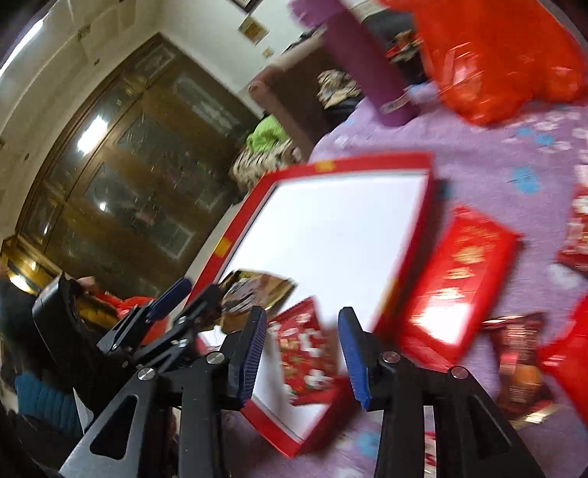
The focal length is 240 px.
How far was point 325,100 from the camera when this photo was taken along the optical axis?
45.50 inches

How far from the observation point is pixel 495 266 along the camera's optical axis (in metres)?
0.10

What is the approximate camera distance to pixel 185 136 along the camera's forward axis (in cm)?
259.3

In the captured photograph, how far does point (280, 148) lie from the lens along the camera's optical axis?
1659 millimetres

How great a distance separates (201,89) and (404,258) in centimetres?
337.9

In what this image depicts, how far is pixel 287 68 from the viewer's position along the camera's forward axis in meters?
1.04

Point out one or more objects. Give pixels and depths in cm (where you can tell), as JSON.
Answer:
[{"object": "flat red box", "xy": [459, 283], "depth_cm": 11.7}, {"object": "red packet", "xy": [309, 353], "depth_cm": 15.5}, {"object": "dark packet", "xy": [521, 357]}]

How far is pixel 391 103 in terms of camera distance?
0.25 m

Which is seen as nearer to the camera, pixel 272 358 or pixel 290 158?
pixel 272 358

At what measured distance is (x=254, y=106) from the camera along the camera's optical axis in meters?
2.88

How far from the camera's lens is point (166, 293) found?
0.21m

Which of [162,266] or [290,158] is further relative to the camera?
[162,266]

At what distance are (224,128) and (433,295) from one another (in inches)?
129.10

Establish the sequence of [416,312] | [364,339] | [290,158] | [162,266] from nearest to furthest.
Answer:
[364,339] < [416,312] < [290,158] < [162,266]

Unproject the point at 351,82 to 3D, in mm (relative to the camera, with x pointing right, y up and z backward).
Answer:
(315, 883, -1101)

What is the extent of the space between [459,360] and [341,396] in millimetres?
72

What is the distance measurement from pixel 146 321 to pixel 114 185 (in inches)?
116.40

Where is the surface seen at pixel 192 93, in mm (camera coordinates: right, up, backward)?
(-1326, 1907, -2481)
